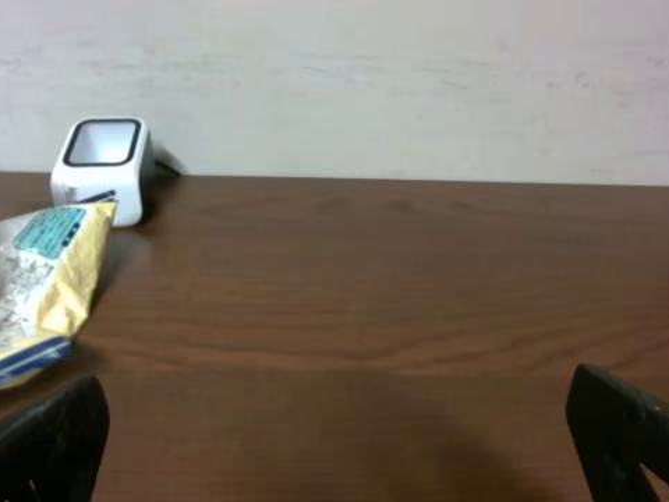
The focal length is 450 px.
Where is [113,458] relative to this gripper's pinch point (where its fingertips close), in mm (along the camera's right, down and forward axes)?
(-126, 85, 163)

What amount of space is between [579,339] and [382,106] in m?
0.35

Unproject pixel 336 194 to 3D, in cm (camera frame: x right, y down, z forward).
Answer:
(0.2, -7.0, 56.3)

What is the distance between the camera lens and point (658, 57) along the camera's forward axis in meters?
0.54

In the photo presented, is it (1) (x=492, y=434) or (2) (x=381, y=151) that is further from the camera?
(2) (x=381, y=151)

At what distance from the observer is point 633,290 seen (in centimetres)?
40.8

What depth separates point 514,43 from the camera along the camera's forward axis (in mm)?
526

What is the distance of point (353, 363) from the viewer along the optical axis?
1.066 ft

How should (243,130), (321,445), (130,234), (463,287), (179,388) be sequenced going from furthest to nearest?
(243,130) → (130,234) → (463,287) → (179,388) → (321,445)

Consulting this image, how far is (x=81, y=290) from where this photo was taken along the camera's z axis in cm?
34.4

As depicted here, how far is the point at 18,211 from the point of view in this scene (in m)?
0.51

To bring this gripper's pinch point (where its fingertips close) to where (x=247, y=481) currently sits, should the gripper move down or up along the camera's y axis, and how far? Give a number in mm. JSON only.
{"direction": "down", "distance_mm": 93}

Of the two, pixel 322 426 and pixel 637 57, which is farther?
pixel 637 57

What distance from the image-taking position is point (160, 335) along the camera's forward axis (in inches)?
13.57

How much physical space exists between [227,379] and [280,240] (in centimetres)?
18.8

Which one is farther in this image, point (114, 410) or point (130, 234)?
point (130, 234)

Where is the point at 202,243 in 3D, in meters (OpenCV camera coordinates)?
(-0.134, -0.008, 0.460)

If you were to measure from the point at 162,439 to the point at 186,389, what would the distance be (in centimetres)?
3.8

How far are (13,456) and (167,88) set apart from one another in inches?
21.89

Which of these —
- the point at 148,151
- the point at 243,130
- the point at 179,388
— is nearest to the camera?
the point at 179,388

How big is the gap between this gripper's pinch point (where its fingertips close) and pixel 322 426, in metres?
0.20

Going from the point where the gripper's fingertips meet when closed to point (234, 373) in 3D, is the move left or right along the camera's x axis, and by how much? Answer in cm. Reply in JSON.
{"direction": "left", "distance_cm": 6.8}

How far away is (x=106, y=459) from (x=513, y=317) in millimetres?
341

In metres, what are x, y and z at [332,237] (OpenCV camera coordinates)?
(-0.002, -0.014, 0.476)

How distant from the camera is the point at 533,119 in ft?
1.87

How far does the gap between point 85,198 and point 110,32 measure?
0.681 ft

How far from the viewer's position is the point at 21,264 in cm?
33.1
